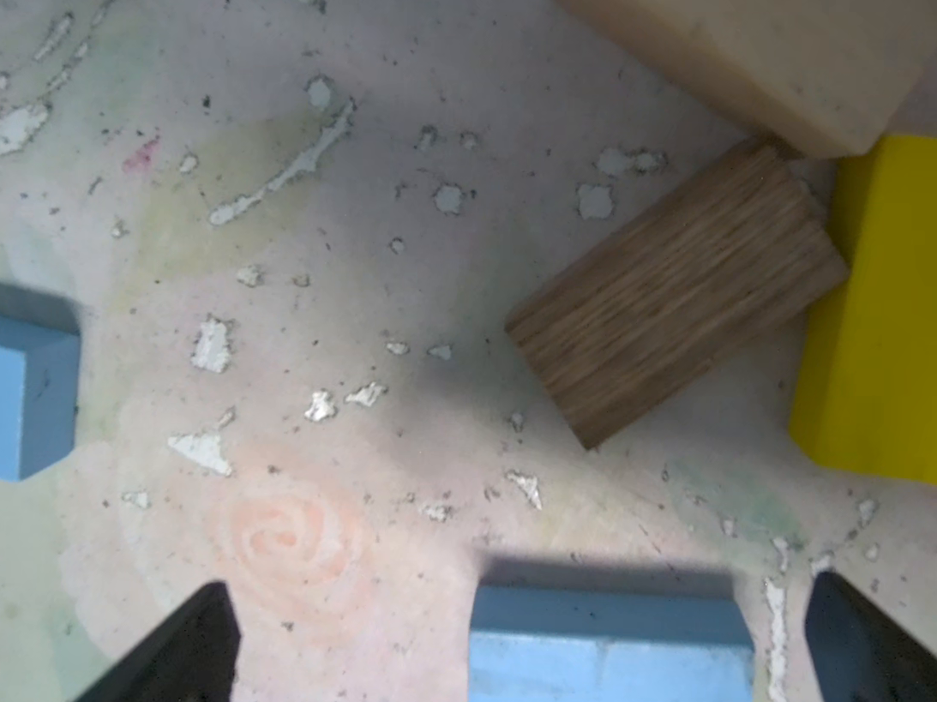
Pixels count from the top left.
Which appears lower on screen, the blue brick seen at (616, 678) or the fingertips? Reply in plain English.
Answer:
In the picture, the blue brick seen at (616, 678) appears lower than the fingertips.
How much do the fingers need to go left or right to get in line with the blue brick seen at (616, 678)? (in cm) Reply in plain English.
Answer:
The sideways correction needed to align the end effector with the blue brick seen at (616, 678) is 2.2cm to the right.
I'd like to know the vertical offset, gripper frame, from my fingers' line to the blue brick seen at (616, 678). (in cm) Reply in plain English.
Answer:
The TCP, moving up or down in the tool frame to center on the blue brick seen at (616, 678), needs to go 3.8cm down.
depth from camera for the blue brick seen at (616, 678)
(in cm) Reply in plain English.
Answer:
From the viewpoint of this photo, the blue brick seen at (616, 678) is 12.2cm away.
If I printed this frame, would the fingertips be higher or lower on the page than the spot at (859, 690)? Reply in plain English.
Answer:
The fingertips are higher in the frame.
